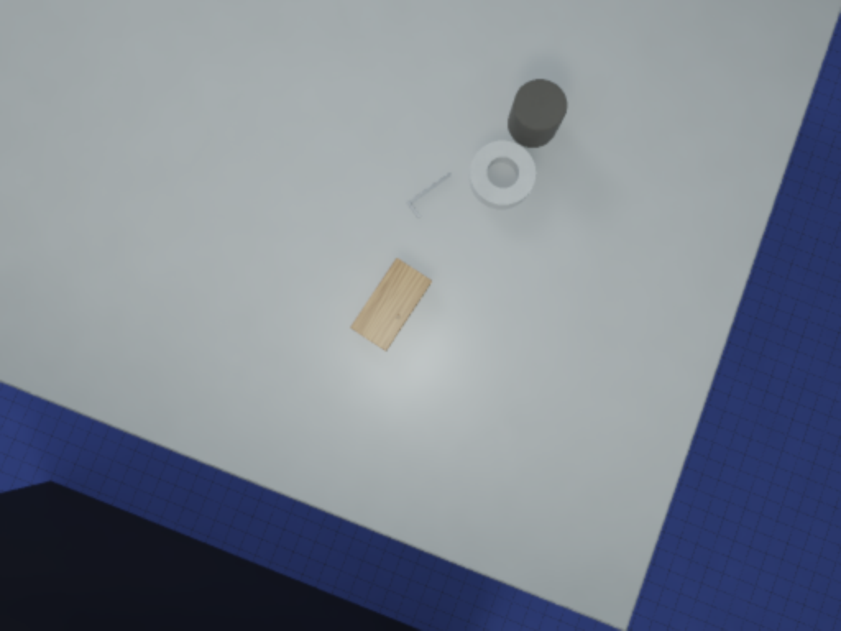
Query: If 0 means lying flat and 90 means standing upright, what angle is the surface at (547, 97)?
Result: 0°
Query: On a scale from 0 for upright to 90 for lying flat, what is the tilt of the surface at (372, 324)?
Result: 90°
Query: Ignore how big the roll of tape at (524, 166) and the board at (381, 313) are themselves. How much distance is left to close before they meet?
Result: 9.5 cm
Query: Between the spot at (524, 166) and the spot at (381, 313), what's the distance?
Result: 20.2 cm
